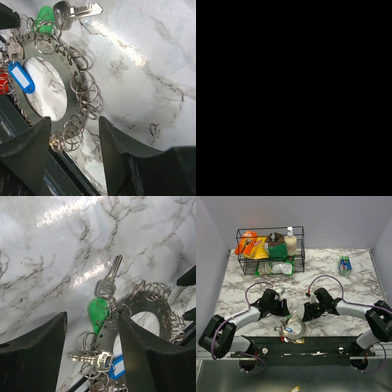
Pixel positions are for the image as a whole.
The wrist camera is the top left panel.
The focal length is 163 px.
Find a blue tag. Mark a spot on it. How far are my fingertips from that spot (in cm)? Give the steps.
Where the fingertips would meet: pixel (74, 120), depth ≈ 14.9 cm
Blue tag: pixel (21, 77), depth ≈ 21.9 cm
Ahead = object depth - fingertip depth = 21.9 - 14.9 = 7.0 cm
Right of the fingertips ≈ -7.4 cm
Down from the fingertips ≈ -4.8 cm
Straight-line distance = sqrt(ahead^2 + right^2 + down^2) = sqrt(7.0^2 + (-7.4)^2 + (-4.8)^2) = 11.3 cm
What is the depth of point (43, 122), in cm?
12.4
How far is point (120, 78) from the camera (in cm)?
14.0
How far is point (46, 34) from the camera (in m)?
0.172
